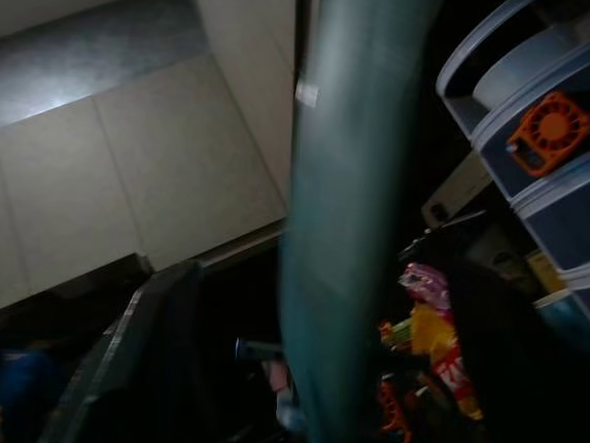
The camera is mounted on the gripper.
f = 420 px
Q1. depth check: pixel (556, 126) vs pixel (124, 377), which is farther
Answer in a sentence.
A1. Between pixel (124, 377) and pixel (556, 126), the one that lies farther from the camera is pixel (556, 126).

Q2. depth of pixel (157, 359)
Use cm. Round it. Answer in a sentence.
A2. The range from the camera to pixel (157, 359) is 7 cm.

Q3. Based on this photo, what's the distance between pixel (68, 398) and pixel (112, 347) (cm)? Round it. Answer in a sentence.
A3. Pixel (68, 398) and pixel (112, 347) sit about 1 cm from each other.

